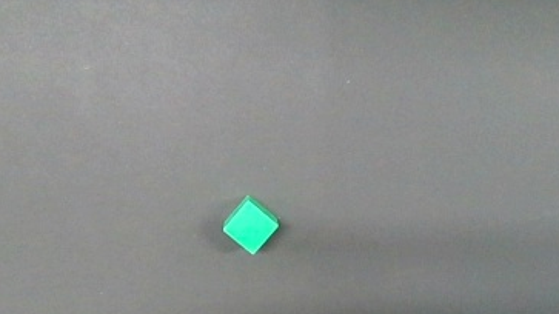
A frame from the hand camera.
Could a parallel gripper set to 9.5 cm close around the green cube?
yes
